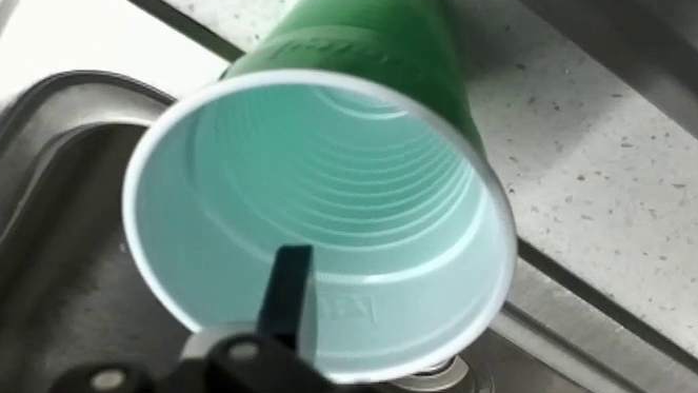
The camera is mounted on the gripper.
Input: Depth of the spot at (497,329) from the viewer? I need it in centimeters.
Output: 34.8 centimeters
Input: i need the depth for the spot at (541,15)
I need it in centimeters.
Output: 24.2 centimeters
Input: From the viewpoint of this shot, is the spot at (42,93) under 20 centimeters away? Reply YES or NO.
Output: NO
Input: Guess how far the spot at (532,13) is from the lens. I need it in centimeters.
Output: 26.0 centimeters
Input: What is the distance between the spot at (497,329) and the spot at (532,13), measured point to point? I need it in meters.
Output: 0.151 meters
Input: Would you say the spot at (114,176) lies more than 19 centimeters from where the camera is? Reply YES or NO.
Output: YES
